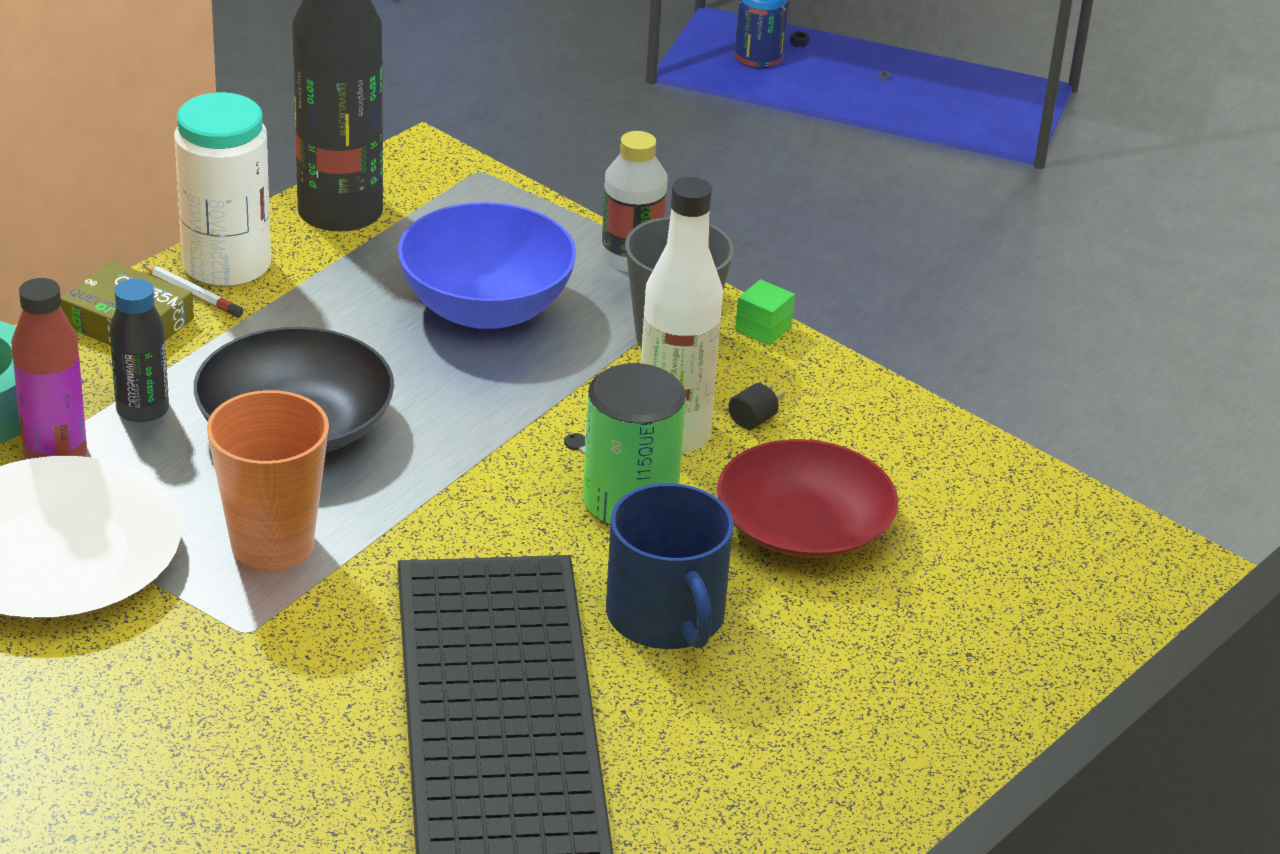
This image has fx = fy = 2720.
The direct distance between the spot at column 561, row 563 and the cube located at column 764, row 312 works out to one foot.
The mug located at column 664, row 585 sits six feet from the camera.
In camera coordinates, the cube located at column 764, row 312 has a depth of seven feet.
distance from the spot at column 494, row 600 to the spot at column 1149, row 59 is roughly eight feet
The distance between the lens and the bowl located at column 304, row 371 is seven feet.
